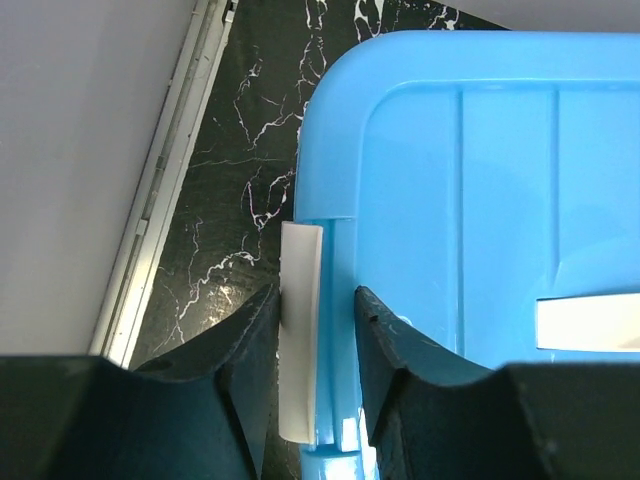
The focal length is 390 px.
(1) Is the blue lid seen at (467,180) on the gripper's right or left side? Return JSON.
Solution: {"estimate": "right"}
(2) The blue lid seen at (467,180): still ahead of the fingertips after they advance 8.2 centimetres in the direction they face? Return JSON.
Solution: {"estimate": false}
